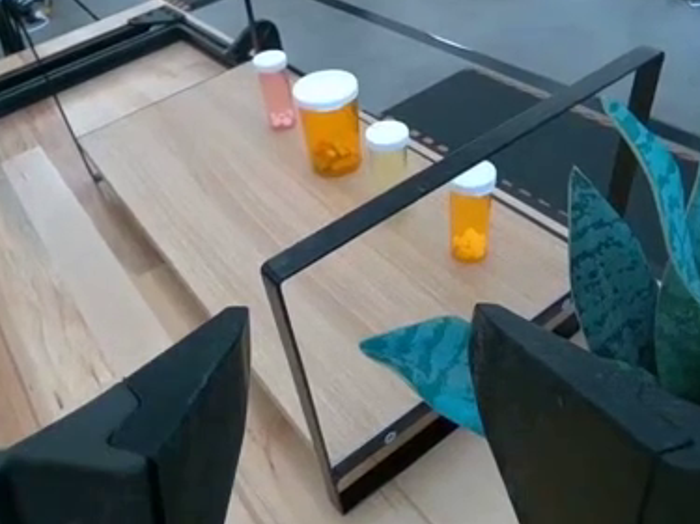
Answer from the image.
<question>Suppose a straight sweep across the picture passes the small pinkish bottle at pixel <271, 58> and then the small orange bottle at pixel <471, 200>. Does it end on the right or left side?</question>
<answer>right</answer>
<question>In the camera image, which side of the small orange bottle at pixel <471, 200>, right or left, is the one nearer the gripper?</question>
<answer>left</answer>
